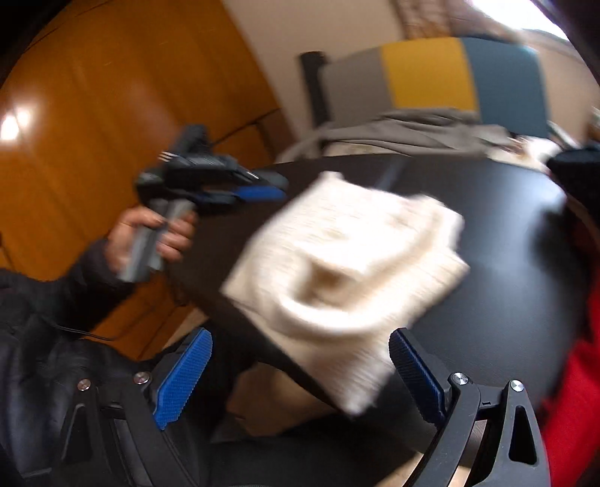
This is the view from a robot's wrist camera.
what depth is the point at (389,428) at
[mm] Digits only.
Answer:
175
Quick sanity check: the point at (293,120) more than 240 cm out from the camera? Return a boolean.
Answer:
False
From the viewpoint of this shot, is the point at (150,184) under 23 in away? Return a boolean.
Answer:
True
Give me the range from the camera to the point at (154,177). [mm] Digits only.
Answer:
238
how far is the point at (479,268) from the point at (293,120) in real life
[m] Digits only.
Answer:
1.752
